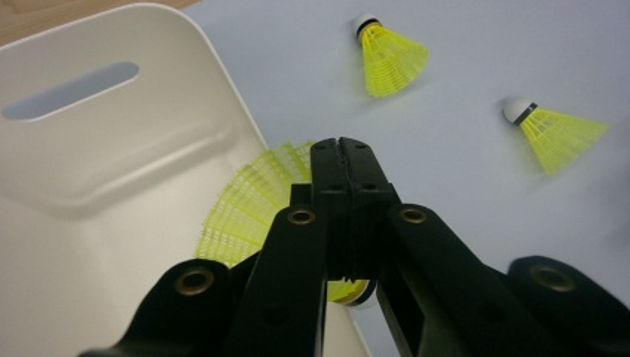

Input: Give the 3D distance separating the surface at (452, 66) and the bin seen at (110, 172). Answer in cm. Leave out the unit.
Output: 36.0
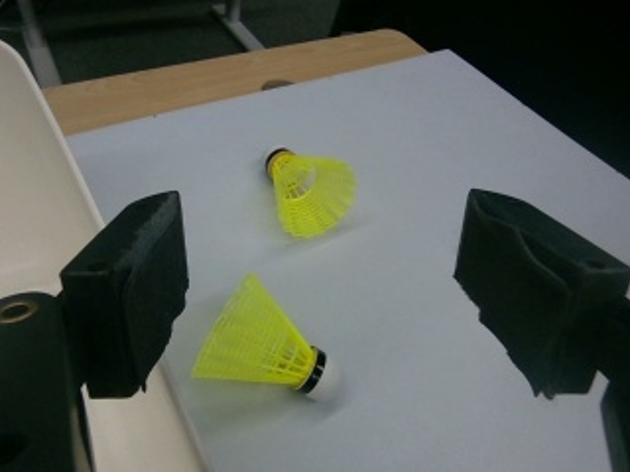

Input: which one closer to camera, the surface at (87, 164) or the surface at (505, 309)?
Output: surface at (505, 309)
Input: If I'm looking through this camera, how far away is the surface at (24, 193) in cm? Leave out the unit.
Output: 22.0
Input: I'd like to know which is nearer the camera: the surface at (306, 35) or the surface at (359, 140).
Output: surface at (359, 140)
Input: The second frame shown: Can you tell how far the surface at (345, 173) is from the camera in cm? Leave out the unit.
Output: 31.3
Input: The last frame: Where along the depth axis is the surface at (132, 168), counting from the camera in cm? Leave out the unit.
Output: 33.5
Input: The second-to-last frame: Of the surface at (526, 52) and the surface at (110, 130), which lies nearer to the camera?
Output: surface at (110, 130)
